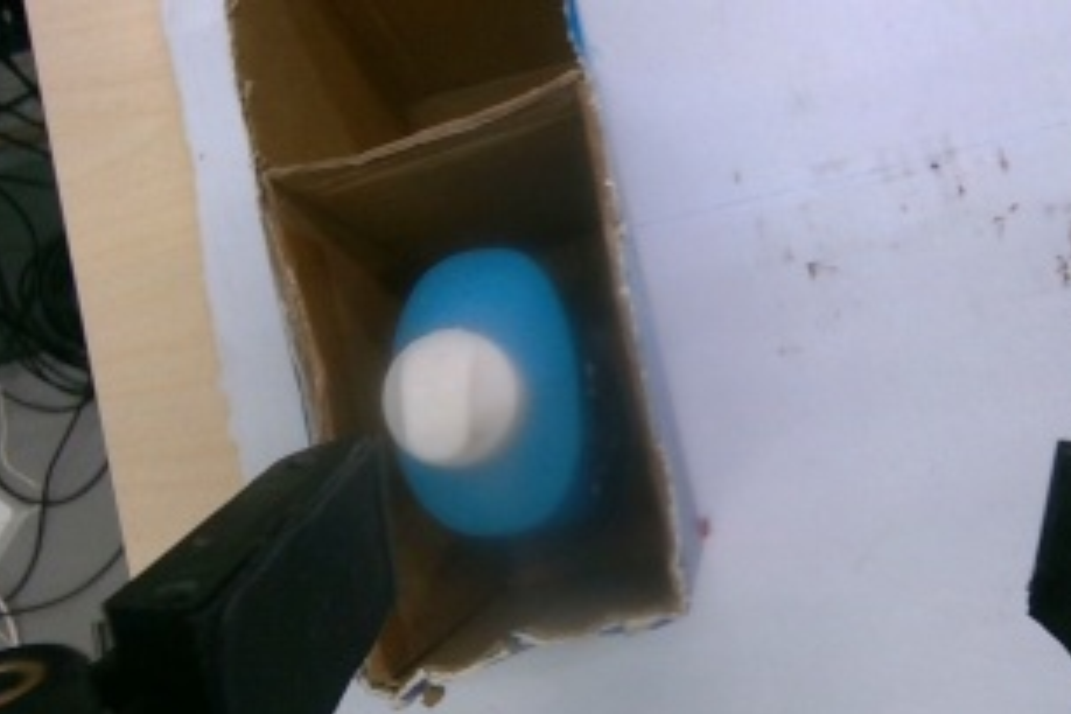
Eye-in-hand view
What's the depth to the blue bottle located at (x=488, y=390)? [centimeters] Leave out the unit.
18.0
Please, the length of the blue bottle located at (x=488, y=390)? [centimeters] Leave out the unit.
8.4
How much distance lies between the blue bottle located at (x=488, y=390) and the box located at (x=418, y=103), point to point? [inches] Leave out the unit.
10.1
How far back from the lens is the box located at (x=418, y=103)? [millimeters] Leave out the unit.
375
